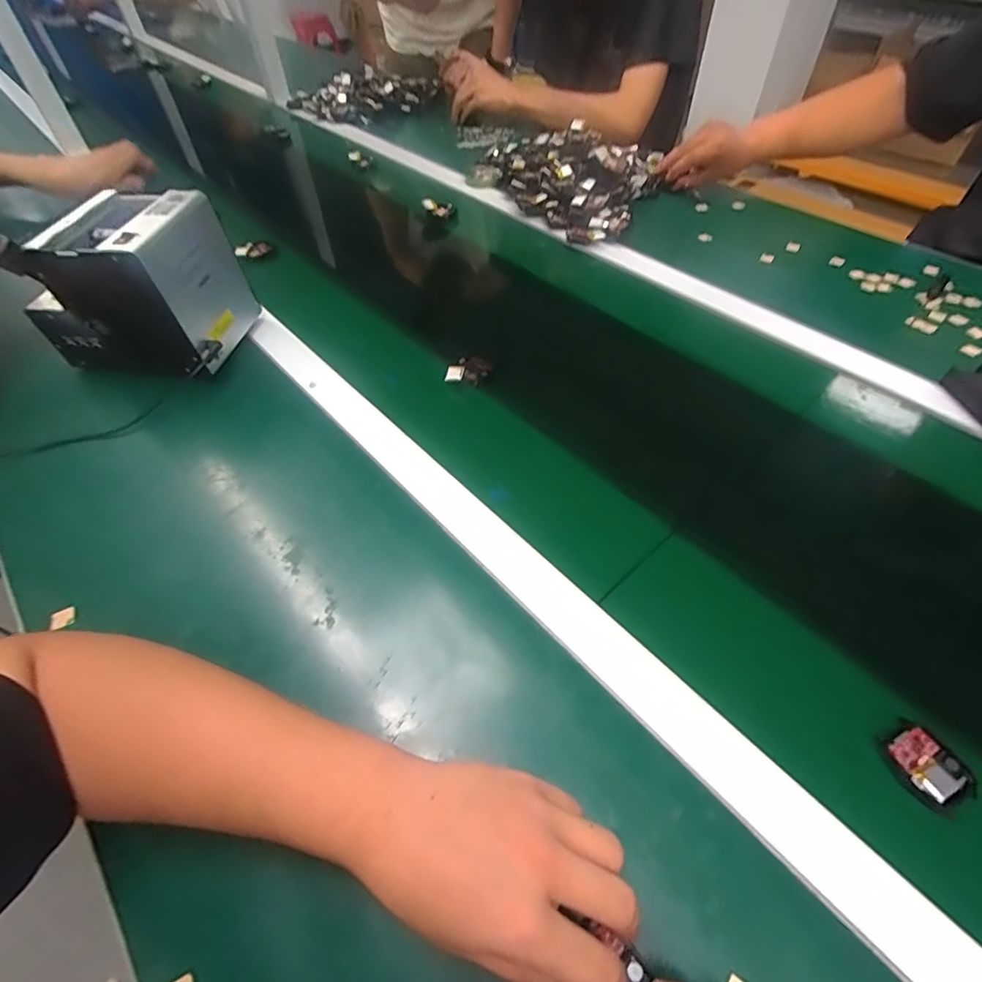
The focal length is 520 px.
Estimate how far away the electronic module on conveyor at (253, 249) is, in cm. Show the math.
Edges: (234, 250), (273, 251)
Physical size ≈ 5.4 cm
Size in pixels = √((273 − 234)² + (251 − 250)²) = 39 px
Distance = focal length × physical size / size in pixels = 520 × 5.4 / 39 = 72.0 cm
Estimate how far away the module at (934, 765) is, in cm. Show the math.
Edges: (892, 731), (962, 801)
Physical size ≈ 6.0 cm
Size in pixels = √((962 − 892)² + (801 − 731)²) = 99 px
Distance = focal length × physical size / size in pixels = 520 × 6.0 / 99 = 31.5 cm
